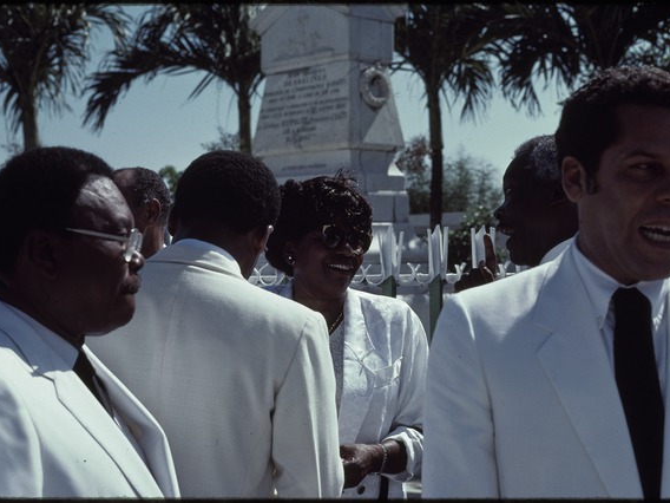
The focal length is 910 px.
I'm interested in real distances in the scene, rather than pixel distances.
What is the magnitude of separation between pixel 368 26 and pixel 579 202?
1035 centimetres

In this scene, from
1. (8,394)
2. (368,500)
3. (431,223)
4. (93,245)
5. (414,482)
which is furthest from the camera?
(431,223)

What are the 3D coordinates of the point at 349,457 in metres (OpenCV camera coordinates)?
(0.05, 0.68, 3.01)

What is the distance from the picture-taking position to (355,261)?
348 cm

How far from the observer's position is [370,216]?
3.55 metres

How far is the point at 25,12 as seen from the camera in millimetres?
15311

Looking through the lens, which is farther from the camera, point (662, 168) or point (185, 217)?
point (185, 217)

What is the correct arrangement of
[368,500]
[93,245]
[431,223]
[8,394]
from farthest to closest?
1. [431,223]
2. [368,500]
3. [93,245]
4. [8,394]

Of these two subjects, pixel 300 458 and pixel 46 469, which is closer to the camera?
pixel 46 469

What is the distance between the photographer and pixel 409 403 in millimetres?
3274

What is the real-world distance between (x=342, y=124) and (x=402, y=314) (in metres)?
8.89

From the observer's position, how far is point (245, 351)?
240cm

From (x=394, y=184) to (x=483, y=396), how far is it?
34.2ft

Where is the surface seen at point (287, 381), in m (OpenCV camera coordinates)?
(-0.13, 0.35, 2.40)

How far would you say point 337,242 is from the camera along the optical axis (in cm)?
347

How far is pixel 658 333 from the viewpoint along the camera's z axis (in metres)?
2.10

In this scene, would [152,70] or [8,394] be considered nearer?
[8,394]

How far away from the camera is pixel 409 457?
3114mm

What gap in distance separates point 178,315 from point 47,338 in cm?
58

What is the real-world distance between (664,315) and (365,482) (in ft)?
4.66

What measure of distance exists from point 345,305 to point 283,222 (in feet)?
1.36

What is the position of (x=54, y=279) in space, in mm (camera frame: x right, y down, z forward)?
(-597, 59, 1939)

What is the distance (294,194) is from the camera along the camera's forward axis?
3.50 metres
